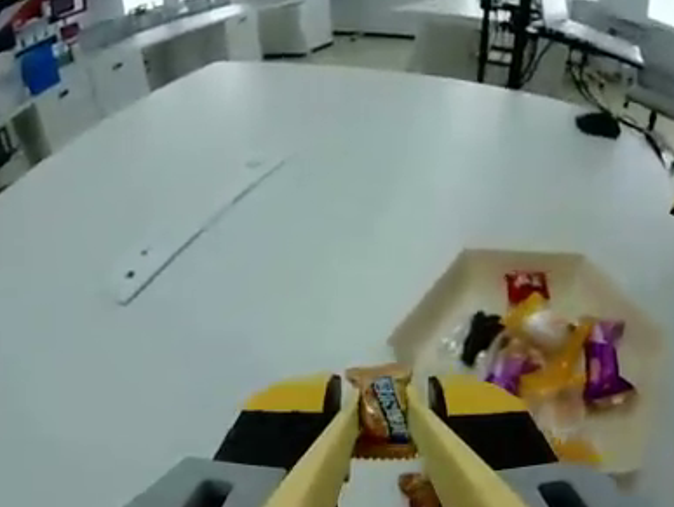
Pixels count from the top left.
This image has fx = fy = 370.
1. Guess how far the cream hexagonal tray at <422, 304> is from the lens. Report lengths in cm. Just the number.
26
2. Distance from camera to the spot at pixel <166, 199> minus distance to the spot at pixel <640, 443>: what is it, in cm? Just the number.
30
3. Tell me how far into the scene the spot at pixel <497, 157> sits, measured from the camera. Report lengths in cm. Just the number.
46
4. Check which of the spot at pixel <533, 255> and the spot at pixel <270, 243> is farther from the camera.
spot at pixel <270, 243>
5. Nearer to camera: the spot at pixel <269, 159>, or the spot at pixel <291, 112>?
spot at pixel <269, 159>
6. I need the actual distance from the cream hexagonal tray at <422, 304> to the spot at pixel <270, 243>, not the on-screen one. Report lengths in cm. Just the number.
18
